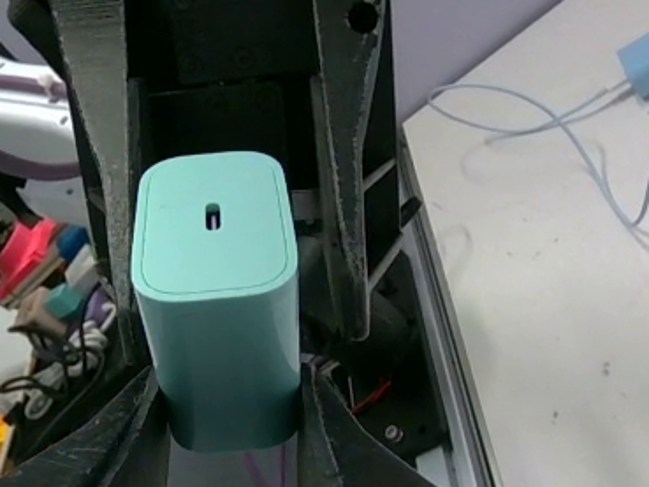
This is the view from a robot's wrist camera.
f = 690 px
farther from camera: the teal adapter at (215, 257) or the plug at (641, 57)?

The plug.

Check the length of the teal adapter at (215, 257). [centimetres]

I make the teal adapter at (215, 257) about 5.8 cm.

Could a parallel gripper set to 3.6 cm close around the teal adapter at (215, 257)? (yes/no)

yes

